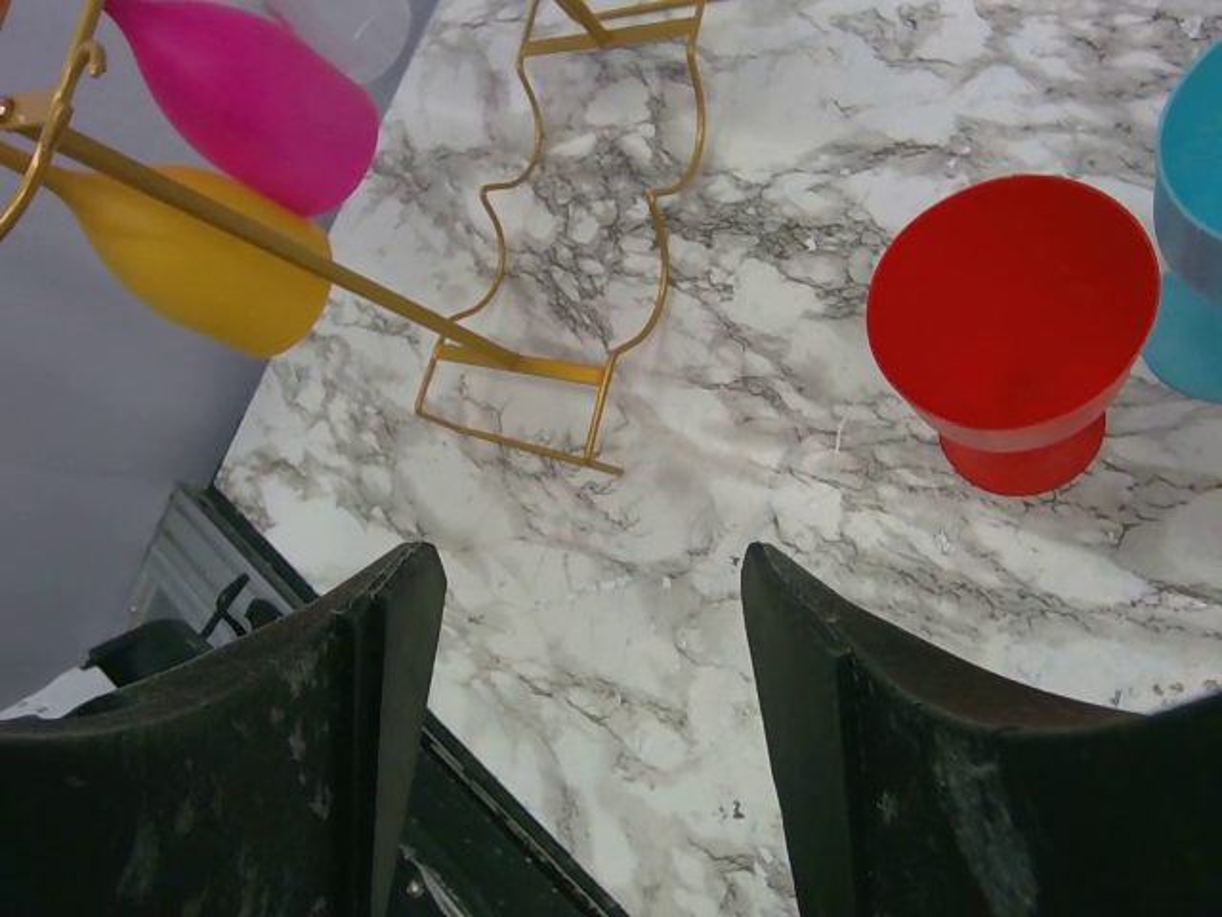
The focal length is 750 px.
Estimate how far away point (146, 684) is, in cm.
7.8
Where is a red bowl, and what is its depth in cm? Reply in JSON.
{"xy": [1012, 306], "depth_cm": 26.4}
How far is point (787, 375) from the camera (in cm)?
44.5
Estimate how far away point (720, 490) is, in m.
0.45
